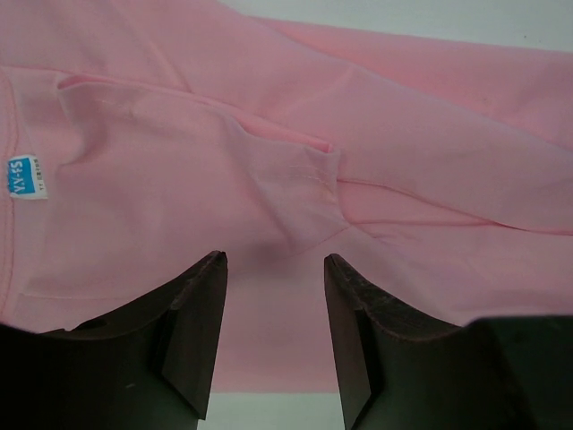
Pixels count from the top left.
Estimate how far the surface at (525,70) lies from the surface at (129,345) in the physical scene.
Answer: 23.2 centimeters.
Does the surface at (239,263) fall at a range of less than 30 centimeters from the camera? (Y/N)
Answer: Y.
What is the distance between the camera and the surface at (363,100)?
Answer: 19.0 centimeters.
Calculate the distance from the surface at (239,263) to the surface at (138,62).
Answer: 12.4 centimeters.
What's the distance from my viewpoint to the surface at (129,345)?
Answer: 6.1 centimeters.
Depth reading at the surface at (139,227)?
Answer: 19.7 centimeters.
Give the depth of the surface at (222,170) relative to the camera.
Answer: 19.5 centimeters.
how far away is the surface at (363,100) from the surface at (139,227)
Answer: 14.3 centimeters.
